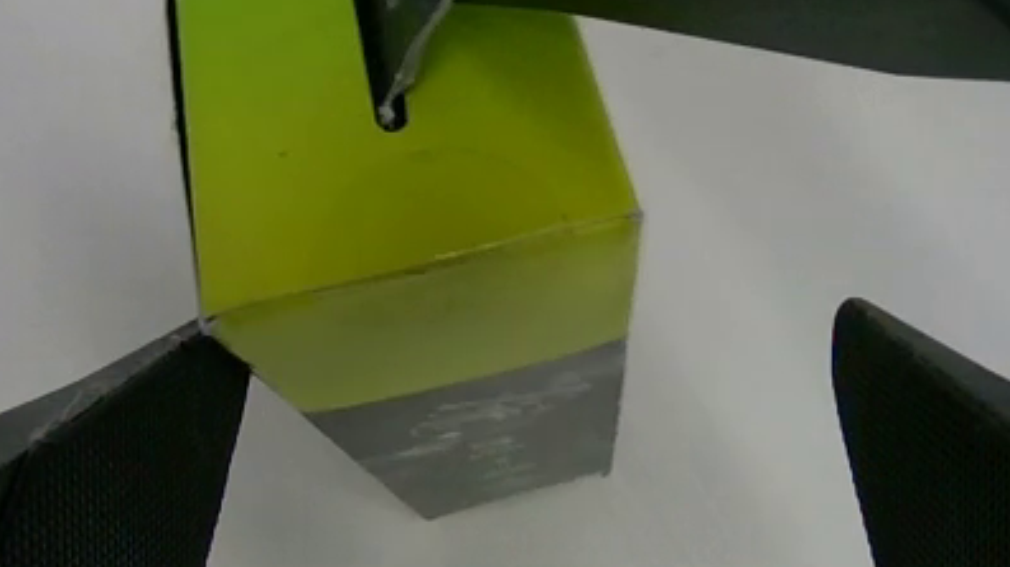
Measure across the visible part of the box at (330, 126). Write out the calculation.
Actual size ≈ 5.1 cm
Edge pixels: (184, 158), (592, 71)
Size in pixels = √((592 - 184)² + (158 - 71)²) = 417 px
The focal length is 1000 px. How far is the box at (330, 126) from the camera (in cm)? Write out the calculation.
Distance from the camera = focal length × actual size / size in pixels = 1000 × 5.1 / 417 = 12.2 cm
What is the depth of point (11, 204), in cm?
28.7
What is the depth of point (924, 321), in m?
0.35
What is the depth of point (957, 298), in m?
0.36
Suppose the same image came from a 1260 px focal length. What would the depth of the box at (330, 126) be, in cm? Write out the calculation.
Distance from the camera = focal length × actual size / size in pixels = 1260 × 5.1 / 417 = 15.4 cm
